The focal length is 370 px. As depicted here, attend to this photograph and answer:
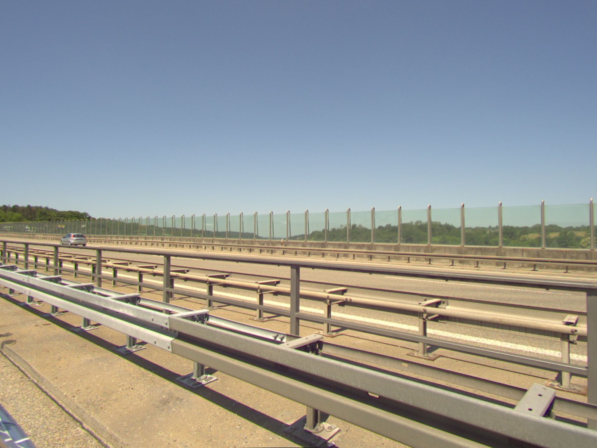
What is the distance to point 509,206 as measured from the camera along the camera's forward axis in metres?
21.0

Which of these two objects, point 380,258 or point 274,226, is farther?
point 274,226

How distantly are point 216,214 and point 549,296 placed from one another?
102 feet

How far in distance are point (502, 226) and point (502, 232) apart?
305 mm

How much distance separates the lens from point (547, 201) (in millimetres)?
19779

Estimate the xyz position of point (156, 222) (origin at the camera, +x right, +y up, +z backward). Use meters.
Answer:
(-17.50, 0.19, -45.43)

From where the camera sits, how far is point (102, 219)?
55.7m

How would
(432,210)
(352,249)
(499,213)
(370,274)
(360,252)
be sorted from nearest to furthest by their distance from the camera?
1. (370,274)
2. (499,213)
3. (432,210)
4. (360,252)
5. (352,249)

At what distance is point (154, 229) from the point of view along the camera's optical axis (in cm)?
4518

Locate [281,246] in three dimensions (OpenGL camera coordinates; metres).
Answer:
(-1.50, -1.84, -31.52)

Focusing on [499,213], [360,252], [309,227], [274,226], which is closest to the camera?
[499,213]

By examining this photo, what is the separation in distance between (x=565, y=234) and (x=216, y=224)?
2855 centimetres

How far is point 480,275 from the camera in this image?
1713cm

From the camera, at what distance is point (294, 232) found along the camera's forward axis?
101 feet

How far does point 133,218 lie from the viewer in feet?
162

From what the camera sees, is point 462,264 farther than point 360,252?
No

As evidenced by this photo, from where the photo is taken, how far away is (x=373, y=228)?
2609cm

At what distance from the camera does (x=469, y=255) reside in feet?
71.6

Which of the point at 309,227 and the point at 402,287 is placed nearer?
the point at 402,287

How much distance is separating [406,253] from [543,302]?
45.7ft

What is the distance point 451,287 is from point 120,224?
4990 centimetres

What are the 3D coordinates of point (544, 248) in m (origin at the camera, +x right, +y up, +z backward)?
(12.83, -1.24, -19.87)

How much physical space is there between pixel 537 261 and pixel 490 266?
8.56 feet
